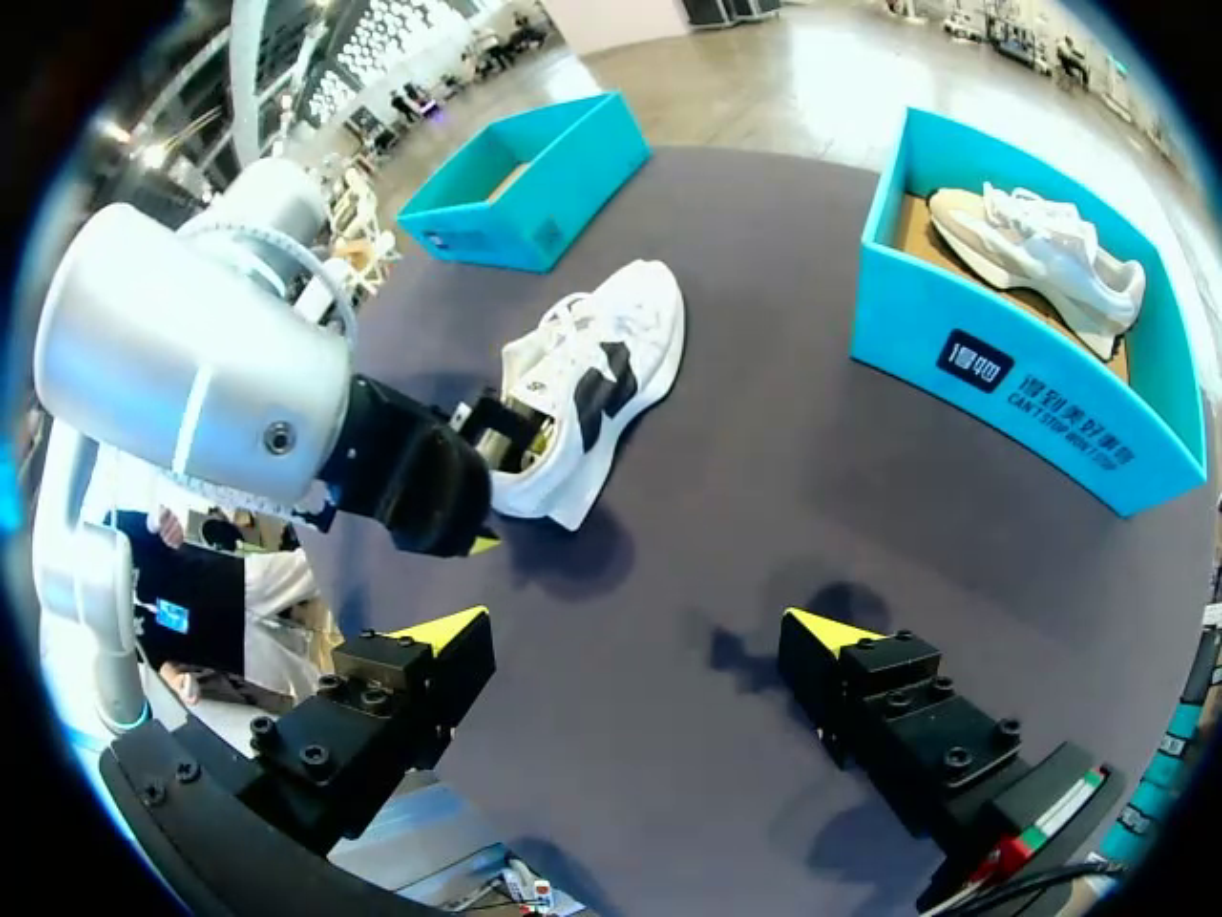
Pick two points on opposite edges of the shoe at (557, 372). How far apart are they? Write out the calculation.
Actual size ≈ 12.7 cm
Edge pixels: (512, 342), (630, 420)
Size in pixels = √((630 - 512)² + (420 - 342)²) = 141 px
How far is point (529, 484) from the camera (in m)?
0.308
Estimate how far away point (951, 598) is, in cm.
23.7
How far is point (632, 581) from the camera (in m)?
0.341
